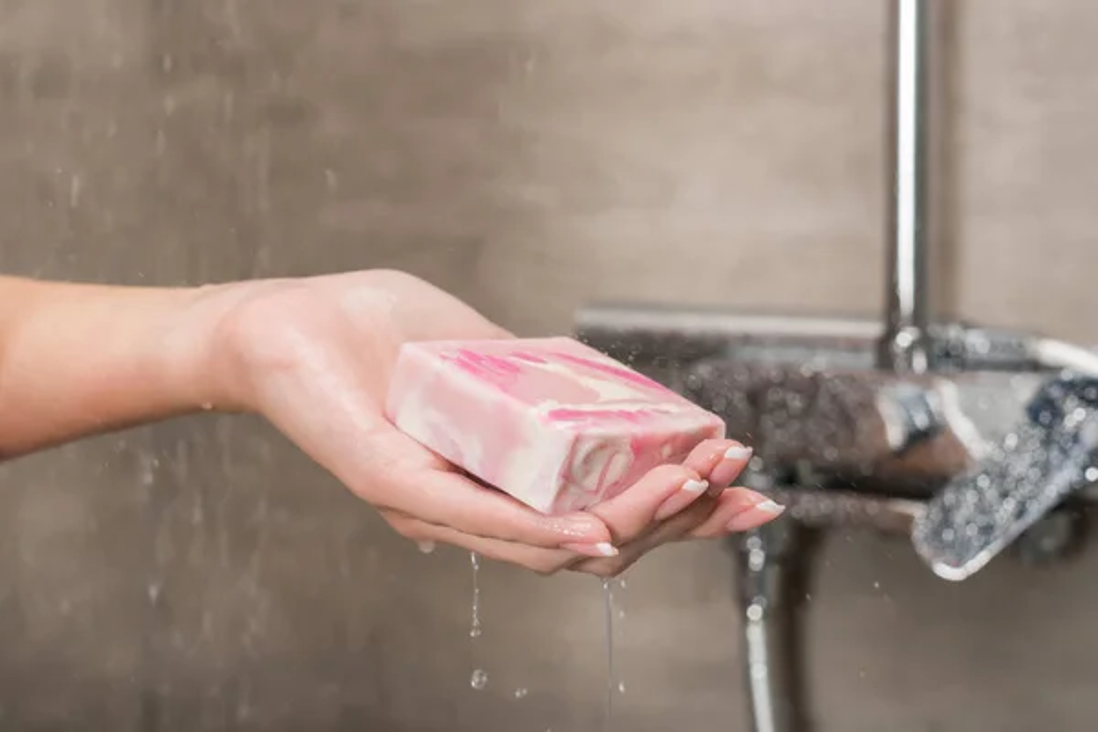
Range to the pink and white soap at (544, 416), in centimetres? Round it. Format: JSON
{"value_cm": 55}
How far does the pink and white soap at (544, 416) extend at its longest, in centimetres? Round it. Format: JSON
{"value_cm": 9}
